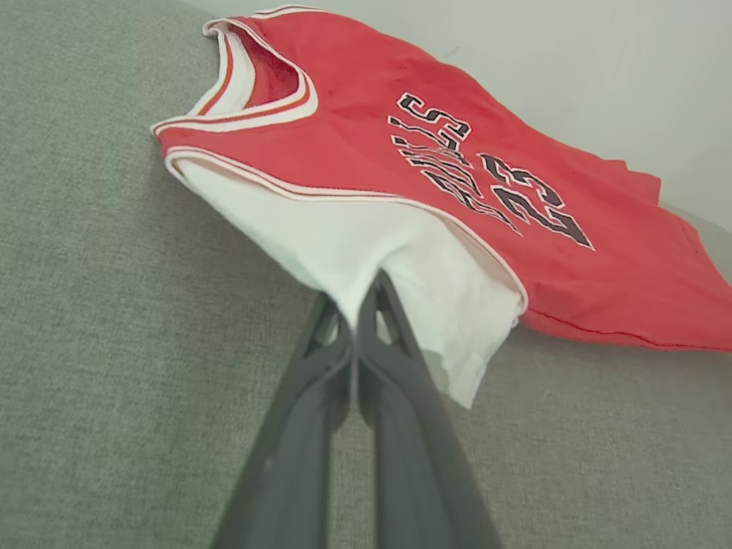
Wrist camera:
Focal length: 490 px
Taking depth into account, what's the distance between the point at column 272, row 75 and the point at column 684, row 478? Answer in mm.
Just about 344 millimeters.
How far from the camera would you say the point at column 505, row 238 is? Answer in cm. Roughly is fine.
About 30 centimeters from the camera.
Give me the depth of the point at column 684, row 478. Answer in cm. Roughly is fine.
27 centimeters from the camera.
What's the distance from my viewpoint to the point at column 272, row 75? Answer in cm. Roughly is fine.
Close to 32 centimeters.
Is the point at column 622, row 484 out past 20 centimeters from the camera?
Yes
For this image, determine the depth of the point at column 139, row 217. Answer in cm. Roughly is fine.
Roughly 20 centimeters.
